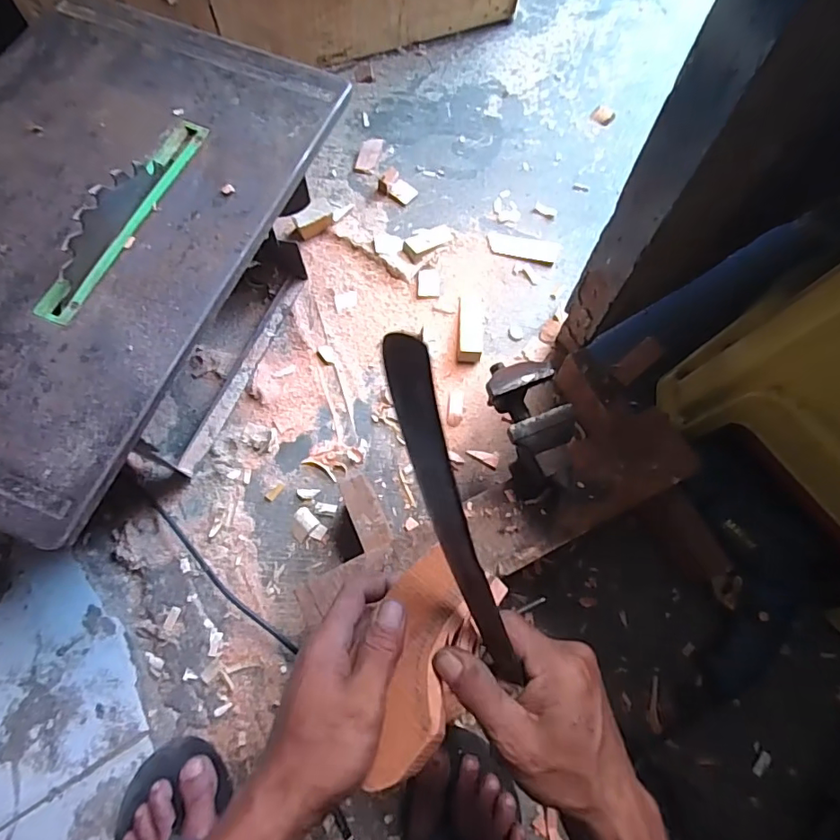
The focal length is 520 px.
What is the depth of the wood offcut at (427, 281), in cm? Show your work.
Edges: (429, 268), (429, 298)
Real size ≈ 4.2 cm
Apparent size = 298 - 268 = 30 px
Distance = focal length × real size / apparent size = 520 × 4.2 / 30 = 72.8 cm
